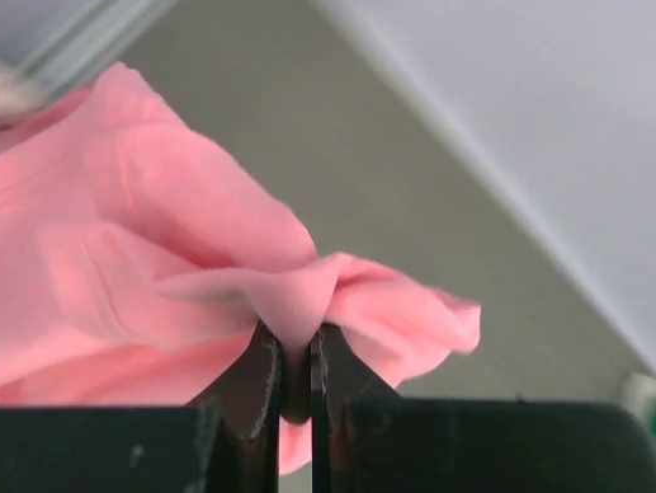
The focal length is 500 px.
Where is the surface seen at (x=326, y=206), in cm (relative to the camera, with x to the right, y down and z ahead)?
(-0.2, -4.5, 56.0)

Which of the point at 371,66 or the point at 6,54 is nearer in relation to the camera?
the point at 6,54

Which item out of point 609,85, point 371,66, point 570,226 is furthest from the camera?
point 570,226

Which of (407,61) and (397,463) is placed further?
(407,61)

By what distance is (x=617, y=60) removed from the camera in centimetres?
47.0

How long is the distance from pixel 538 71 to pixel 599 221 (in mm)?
232

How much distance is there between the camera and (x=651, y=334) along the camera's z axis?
779mm

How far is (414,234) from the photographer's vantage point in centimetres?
61.2

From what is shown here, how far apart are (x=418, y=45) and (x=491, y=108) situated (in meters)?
0.12

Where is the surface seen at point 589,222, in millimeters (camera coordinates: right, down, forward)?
(343, -31, 662)

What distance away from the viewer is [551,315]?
2.337ft

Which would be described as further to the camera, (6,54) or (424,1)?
(424,1)

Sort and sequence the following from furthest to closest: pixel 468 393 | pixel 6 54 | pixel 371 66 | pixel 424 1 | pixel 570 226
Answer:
1. pixel 570 226
2. pixel 468 393
3. pixel 371 66
4. pixel 424 1
5. pixel 6 54

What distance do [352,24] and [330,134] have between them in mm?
138

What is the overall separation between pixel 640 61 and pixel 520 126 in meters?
0.15

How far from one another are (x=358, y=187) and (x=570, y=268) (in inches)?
14.56

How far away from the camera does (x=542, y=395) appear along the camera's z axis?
69.6 cm

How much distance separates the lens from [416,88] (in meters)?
0.63

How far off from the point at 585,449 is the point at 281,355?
0.08 metres

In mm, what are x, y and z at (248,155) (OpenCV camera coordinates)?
(-84, -95, 522)

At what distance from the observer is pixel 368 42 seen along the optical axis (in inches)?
23.57

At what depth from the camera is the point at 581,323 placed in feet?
2.43

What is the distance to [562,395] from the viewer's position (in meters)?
0.71
